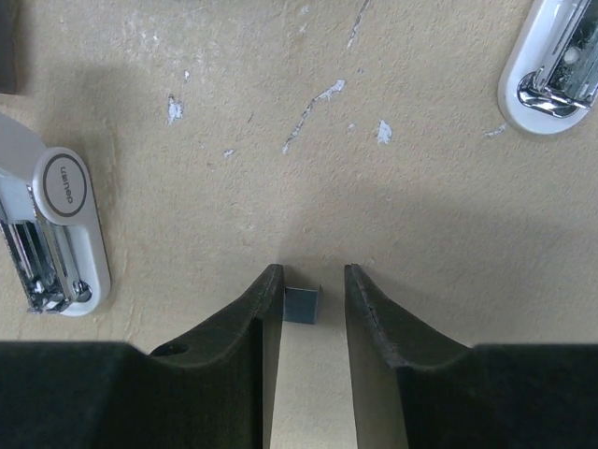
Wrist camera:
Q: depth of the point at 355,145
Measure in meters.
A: Depth: 0.137 meters.
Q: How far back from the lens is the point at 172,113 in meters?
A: Roughly 0.140 meters from the viewpoint.
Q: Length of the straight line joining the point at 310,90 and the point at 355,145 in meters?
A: They're about 0.023 meters apart.
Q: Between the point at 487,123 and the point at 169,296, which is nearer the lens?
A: The point at 487,123 is the nearer one.
